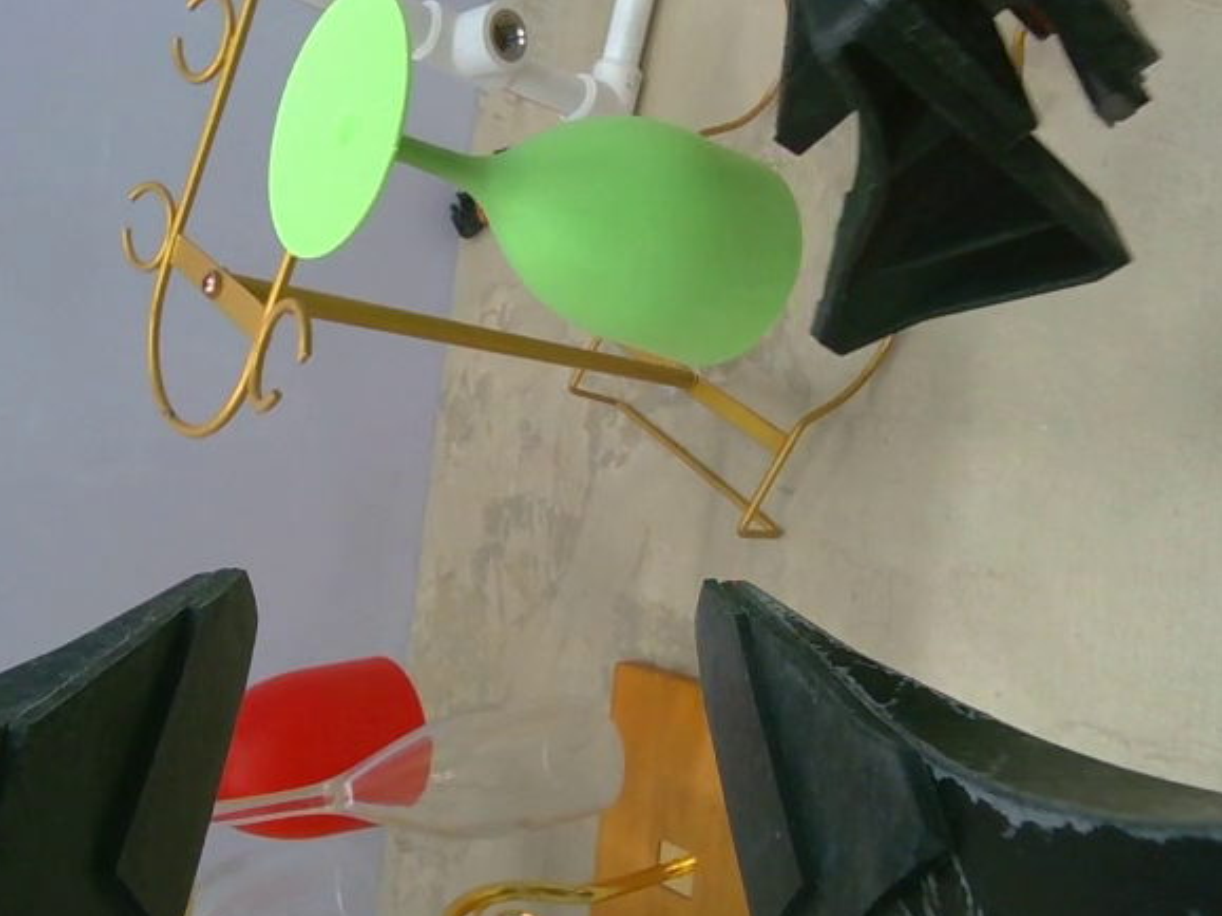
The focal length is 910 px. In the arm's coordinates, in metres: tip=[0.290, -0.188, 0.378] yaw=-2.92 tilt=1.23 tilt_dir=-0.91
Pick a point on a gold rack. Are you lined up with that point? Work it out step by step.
Gold rack: pixel (254, 300)
Where the gripper would land if lowered straight down: (1144, 608)
Error right in the image ≈ -0.146 m
Error up in the image ≈ 0.094 m
Image right, in the arm's axes = (cos(yaw), sin(yaw)) = (cos(-2.92), sin(-2.92)) = (-0.976, -0.220)
Image up, in the arm's axes = (-sin(yaw), cos(yaw)) = (0.220, -0.976)
Move = error right · image right + error up · image up = -0.146 · (-0.976, -0.220) + 0.094 · (0.220, -0.976) = (0.163, -0.060) m
New position = tip + move = (0.290, -0.188) + (0.163, -0.060) = (0.453, -0.248) m
Length of the move = √(0.163² + (-0.060)²) = 0.174 m
Lined up (within 0.02 m)? 0.174 ≥ 0.02, so no
